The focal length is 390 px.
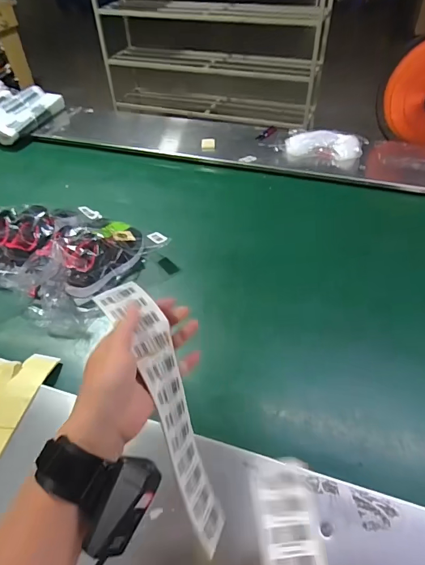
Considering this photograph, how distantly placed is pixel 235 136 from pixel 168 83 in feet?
4.689

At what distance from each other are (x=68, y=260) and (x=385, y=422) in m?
0.611

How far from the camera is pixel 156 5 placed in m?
1.948

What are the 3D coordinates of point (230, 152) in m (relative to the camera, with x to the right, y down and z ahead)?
(0.052, -0.380, 1.132)

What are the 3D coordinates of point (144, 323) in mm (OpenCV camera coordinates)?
(-70, 43, 395)

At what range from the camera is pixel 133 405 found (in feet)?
1.135

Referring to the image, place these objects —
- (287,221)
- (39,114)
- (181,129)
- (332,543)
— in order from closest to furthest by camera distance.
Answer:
(332,543), (287,221), (39,114), (181,129)

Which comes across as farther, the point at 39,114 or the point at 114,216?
the point at 39,114

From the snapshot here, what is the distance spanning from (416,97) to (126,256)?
899 millimetres

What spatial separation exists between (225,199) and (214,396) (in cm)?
56.4

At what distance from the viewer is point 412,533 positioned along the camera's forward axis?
0.459 meters

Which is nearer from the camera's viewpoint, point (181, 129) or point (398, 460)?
point (398, 460)

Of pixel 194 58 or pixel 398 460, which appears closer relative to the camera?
pixel 398 460

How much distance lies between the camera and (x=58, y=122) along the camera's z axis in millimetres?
1345

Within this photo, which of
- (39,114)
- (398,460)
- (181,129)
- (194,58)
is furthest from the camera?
(181,129)

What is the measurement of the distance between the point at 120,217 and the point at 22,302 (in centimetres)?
31.1

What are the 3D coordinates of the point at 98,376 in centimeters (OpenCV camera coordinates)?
(-9.8, 8.1, 33.0)

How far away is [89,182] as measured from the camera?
1.096 meters

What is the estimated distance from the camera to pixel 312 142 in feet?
3.599

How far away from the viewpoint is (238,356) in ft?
2.174

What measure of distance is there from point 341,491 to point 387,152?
0.923m

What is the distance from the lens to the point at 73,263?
0.730 m

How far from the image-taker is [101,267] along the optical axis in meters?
0.753
